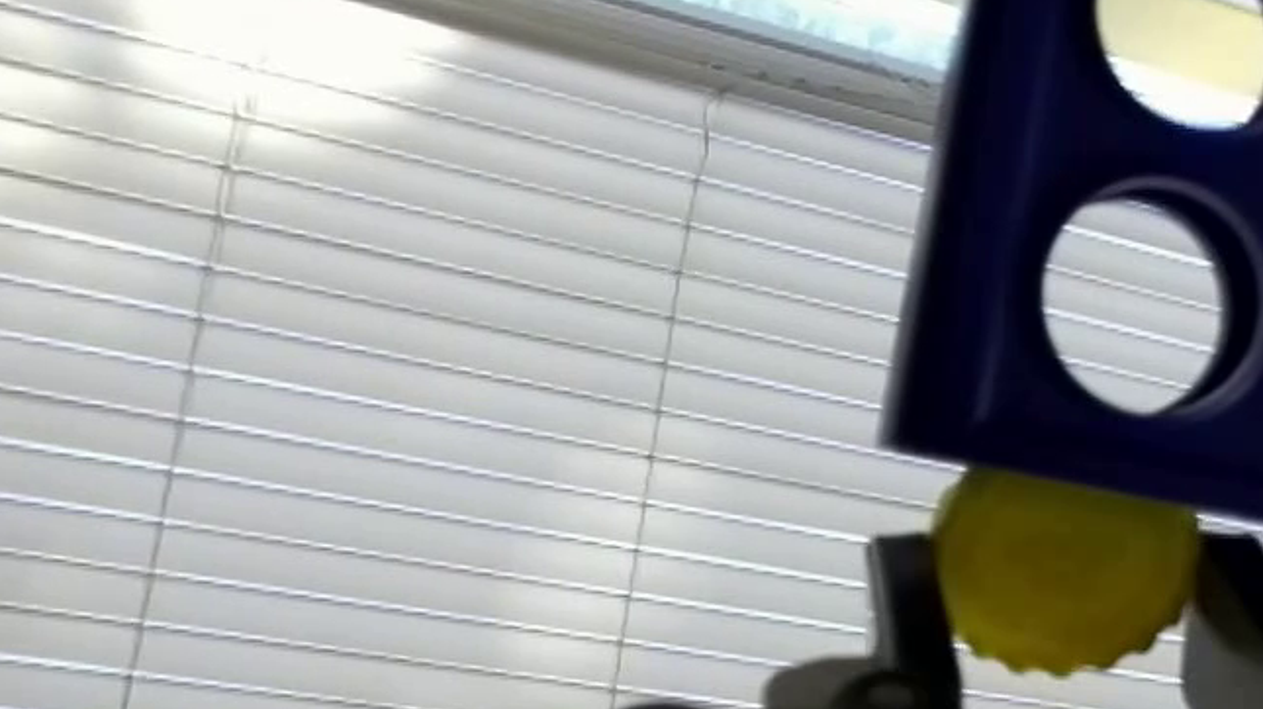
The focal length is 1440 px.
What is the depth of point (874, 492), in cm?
67.1
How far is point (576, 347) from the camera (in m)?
0.630
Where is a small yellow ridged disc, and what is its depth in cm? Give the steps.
Pixel: (1062, 557)
Opposite edges: (934, 554), (1184, 604)
Size in pixels = √((1184 - 934)² + (604 - 554)²) = 255 px
Actual size ≈ 2.9 cm
Distance = focal length × actual size / size in pixels = 1440 × 2.9 / 255 = 16.4 cm
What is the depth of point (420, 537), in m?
0.614
